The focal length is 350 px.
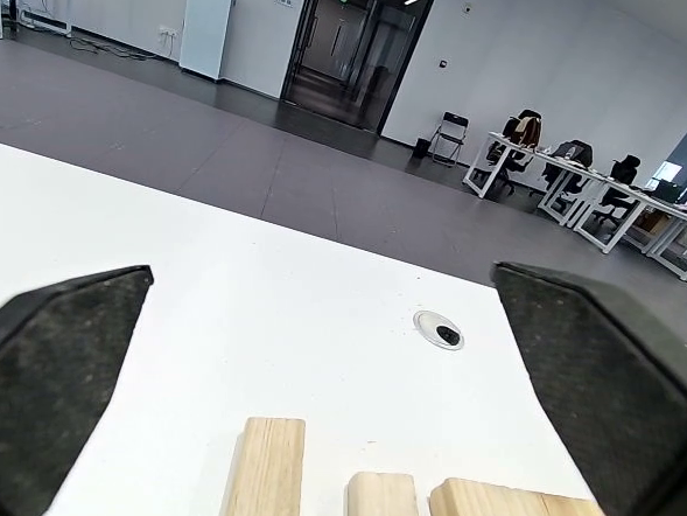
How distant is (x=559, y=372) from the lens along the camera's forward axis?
7.0 centimetres

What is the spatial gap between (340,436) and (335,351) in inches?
3.29

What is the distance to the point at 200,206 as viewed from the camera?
0.476 meters

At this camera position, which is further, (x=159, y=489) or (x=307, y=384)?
(x=307, y=384)

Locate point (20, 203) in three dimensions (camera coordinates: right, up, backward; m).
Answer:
(-0.322, 0.054, -0.355)

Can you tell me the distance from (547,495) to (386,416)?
118 mm

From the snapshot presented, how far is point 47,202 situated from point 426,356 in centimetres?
42.4

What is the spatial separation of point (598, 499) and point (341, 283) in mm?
369

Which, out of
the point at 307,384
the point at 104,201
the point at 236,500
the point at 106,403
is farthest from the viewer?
the point at 104,201

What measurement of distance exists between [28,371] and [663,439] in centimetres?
9.5

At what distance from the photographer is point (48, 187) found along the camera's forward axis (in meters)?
0.395

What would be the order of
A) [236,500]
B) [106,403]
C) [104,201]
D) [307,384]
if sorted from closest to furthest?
[106,403] < [236,500] < [307,384] < [104,201]

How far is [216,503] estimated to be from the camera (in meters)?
0.188

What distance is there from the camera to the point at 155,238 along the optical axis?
1.247 feet

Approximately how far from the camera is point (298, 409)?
0.256 m

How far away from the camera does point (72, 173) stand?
1.434 ft

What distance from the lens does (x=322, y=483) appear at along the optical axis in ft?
0.705

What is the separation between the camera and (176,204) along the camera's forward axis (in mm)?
459

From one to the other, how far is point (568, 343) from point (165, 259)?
364mm

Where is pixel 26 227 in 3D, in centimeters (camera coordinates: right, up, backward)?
(-29.3, 2.8, -32.9)

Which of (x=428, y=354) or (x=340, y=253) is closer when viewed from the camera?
(x=428, y=354)

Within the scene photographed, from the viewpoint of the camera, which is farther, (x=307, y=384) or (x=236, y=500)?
(x=307, y=384)

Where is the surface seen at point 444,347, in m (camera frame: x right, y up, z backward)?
(0.111, -0.098, -0.382)
